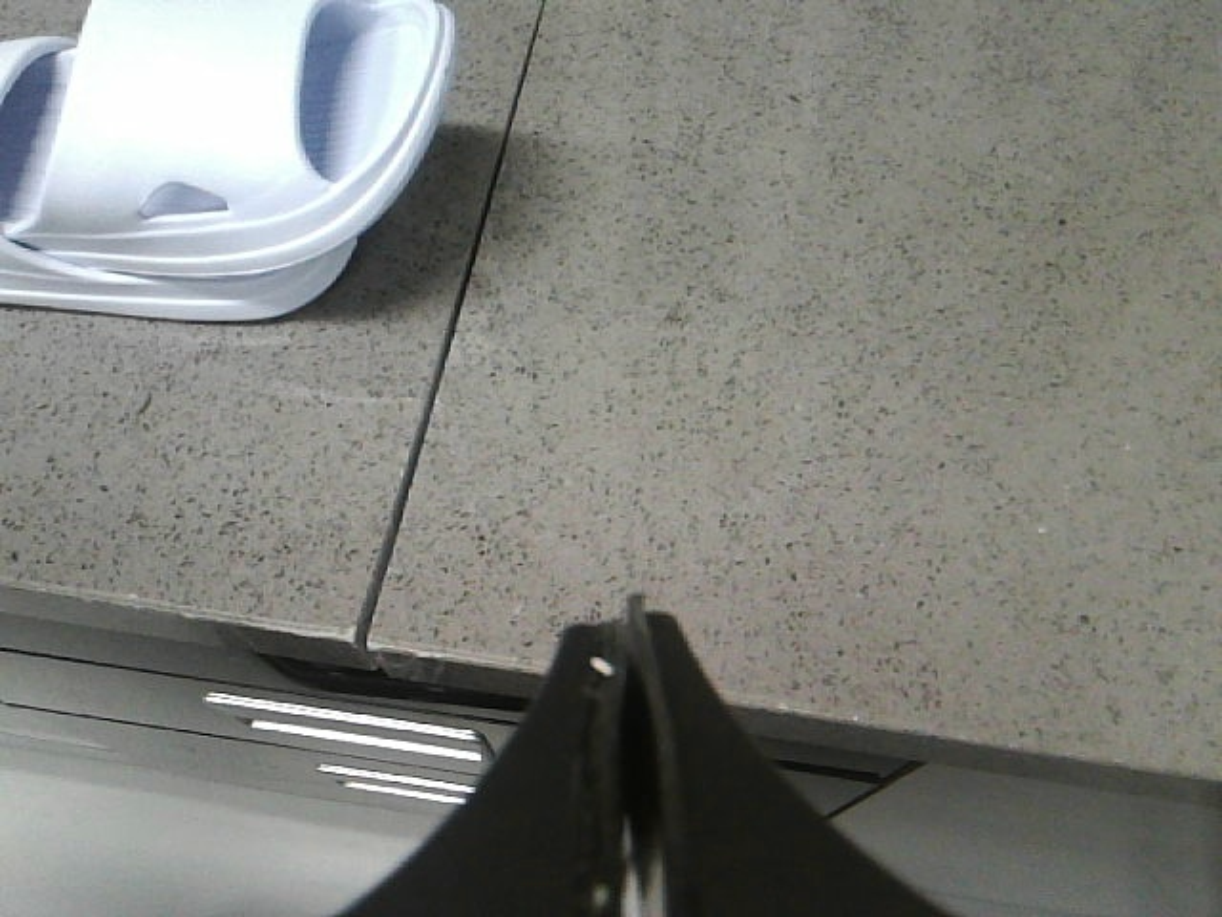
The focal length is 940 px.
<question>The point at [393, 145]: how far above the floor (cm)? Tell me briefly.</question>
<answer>Its height is 7.4 cm.</answer>
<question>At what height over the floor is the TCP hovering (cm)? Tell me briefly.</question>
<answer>The drop is 18.1 cm.</answer>
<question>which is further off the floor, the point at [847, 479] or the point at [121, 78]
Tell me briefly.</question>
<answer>The point at [121, 78] is higher.</answer>
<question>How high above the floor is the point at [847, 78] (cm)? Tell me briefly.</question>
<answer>Its height is 0.0 cm.</answer>
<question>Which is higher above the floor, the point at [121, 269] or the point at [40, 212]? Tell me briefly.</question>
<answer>The point at [40, 212] is higher.</answer>
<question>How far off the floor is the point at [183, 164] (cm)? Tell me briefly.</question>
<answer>It's 7.3 cm up.</answer>
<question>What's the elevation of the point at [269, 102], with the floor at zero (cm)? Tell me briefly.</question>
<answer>Its height is 8.3 cm.</answer>
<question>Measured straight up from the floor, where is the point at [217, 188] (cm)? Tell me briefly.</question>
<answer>Its height is 6.8 cm.</answer>
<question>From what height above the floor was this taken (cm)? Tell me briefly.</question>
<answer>The camera is at 29.8 cm.</answer>
